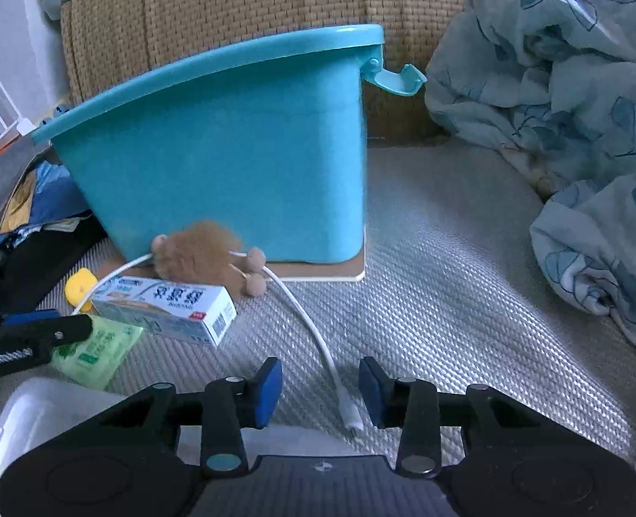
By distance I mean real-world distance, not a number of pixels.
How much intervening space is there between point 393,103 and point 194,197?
1.082 ft

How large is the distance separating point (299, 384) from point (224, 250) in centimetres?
9.1

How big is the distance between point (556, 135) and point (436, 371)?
9.17 inches

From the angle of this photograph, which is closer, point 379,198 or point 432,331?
point 432,331

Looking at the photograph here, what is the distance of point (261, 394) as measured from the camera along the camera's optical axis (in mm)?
92

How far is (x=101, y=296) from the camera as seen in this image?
0.674 feet

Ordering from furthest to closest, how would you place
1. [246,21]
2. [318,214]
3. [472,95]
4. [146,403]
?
[246,21] > [472,95] > [318,214] > [146,403]

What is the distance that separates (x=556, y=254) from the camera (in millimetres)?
175

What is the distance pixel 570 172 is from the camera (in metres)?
0.22

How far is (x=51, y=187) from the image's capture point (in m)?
0.32

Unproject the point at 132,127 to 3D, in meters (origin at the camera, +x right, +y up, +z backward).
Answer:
(-0.108, 0.080, -0.162)

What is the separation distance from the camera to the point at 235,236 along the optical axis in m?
0.21

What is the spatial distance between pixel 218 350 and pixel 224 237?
69mm

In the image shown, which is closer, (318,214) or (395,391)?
(395,391)

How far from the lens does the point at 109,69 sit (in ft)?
1.33

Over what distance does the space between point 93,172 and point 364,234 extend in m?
0.21

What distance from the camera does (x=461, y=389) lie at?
5.50 inches

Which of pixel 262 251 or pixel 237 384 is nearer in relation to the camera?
pixel 237 384

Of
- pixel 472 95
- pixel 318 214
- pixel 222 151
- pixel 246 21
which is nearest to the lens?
pixel 222 151

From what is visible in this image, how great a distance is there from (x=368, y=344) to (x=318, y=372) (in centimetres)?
3.1

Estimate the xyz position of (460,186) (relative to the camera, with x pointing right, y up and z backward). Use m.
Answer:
(0.127, 0.067, -0.272)

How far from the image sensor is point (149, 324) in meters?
0.20

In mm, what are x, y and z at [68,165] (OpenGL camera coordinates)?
(-184, 74, -186)
